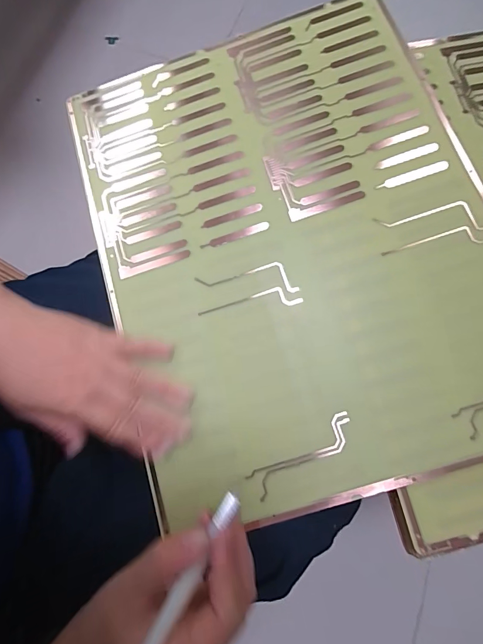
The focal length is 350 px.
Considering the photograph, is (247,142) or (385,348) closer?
(385,348)

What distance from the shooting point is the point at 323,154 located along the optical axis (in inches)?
12.53

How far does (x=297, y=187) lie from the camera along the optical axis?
0.313 metres

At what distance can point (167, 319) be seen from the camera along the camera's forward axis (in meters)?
0.299

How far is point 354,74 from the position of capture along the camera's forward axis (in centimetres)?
33.1

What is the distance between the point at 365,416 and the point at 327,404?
0.029m

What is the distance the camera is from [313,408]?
0.892 feet

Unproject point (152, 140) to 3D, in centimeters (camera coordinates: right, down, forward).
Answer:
(-8.7, -17.7, 33.9)

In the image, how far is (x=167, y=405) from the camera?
27.6 cm

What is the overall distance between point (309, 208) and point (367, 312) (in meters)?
0.104

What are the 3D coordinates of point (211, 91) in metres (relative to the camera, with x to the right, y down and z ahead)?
(-0.030, -0.227, 0.343)

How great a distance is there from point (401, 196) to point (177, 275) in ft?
0.670

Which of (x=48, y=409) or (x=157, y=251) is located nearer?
(x=48, y=409)

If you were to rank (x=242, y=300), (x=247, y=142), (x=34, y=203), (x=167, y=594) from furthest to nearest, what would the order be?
(x=34, y=203) → (x=247, y=142) → (x=242, y=300) → (x=167, y=594)

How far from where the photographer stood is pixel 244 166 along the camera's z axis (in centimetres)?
32.3

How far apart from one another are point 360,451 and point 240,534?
10.8 centimetres

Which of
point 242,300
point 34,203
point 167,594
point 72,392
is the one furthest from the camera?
point 34,203

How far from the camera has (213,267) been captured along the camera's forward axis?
306 mm

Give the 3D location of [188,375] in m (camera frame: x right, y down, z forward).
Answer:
(-0.043, 0.043, 0.284)

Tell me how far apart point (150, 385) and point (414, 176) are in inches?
11.19

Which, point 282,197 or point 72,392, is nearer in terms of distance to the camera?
point 72,392

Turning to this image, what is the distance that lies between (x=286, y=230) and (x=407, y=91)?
0.169 m

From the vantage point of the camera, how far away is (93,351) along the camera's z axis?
270mm
